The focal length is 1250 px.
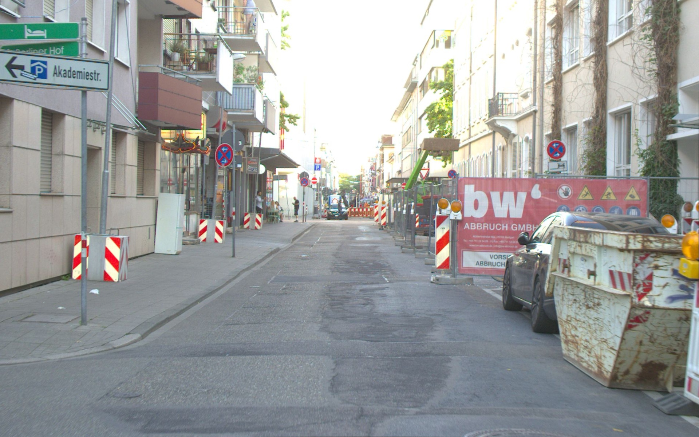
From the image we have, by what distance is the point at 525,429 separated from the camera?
803 cm

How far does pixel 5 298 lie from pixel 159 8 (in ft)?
46.4

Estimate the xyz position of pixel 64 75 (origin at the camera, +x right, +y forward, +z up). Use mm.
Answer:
(-3119, 13791, 1519)

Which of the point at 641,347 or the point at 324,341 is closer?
the point at 641,347

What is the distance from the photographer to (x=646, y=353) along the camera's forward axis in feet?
31.2

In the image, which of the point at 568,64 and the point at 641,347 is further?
the point at 568,64

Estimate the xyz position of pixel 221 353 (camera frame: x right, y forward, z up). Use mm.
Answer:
(-1226, 12216, -1355)

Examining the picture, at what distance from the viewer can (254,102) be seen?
45.6m

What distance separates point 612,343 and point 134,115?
56.8 feet

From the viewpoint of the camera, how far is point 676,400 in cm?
980

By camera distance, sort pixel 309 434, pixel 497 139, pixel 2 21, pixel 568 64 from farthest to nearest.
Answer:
1. pixel 497 139
2. pixel 568 64
3. pixel 2 21
4. pixel 309 434

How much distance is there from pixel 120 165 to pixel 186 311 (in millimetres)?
8719

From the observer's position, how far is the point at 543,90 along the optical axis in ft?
152

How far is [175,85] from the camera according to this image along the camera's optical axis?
91.4 ft

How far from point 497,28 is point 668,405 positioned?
180ft

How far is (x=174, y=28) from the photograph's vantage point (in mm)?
31194

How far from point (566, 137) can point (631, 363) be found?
3165cm

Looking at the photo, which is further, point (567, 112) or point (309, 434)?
point (567, 112)

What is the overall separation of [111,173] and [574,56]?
20.7m

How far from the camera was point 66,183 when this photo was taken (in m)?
20.9

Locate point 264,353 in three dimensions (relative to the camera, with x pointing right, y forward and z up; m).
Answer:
(-0.80, 12.21, -1.35)

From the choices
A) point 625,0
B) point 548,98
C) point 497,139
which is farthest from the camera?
point 497,139

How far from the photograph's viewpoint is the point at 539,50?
4812 centimetres
